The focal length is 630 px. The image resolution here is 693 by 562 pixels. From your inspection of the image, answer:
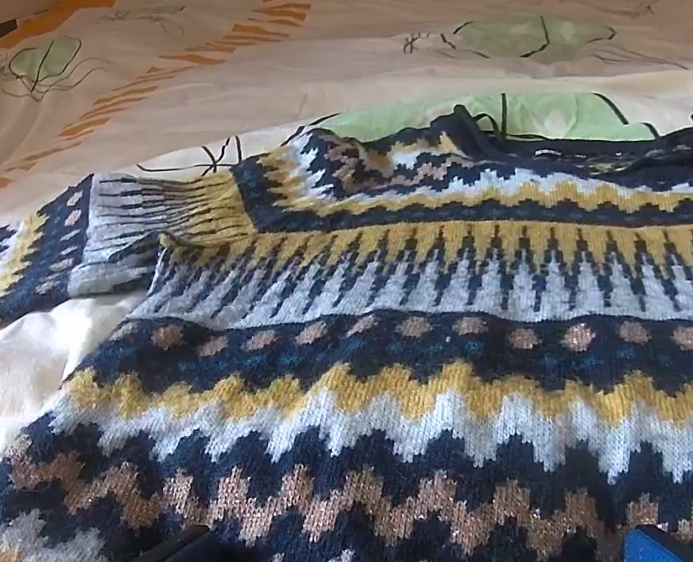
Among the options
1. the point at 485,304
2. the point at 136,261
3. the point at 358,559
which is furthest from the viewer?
the point at 136,261

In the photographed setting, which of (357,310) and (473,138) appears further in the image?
(473,138)

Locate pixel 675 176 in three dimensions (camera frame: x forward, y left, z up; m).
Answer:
(0.277, -0.160, 0.058)

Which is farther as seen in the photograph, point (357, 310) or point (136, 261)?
point (136, 261)

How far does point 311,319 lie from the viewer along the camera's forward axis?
0.20 meters

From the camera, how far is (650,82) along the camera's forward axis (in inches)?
17.79

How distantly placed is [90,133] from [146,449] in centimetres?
49.6

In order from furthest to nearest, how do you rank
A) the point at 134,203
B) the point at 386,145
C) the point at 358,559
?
1. the point at 386,145
2. the point at 134,203
3. the point at 358,559

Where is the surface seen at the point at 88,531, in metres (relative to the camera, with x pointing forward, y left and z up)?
(0.129, 0.062, -0.055)

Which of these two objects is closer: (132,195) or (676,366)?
(676,366)

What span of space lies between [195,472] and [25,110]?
2.337ft

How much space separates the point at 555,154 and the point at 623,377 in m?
0.21

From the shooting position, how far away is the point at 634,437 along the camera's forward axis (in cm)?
13.1

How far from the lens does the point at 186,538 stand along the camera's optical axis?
115 mm

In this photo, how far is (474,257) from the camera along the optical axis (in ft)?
0.76

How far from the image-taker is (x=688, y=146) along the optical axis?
318 millimetres

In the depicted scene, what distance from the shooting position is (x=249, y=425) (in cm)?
15.7

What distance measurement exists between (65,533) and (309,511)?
0.06 meters

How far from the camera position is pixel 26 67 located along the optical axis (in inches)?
29.29

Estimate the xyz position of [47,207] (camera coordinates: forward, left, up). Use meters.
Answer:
(0.340, 0.177, 0.049)

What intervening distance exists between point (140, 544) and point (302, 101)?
42.9cm

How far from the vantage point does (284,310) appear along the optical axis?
213mm

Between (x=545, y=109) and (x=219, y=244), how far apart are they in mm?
237
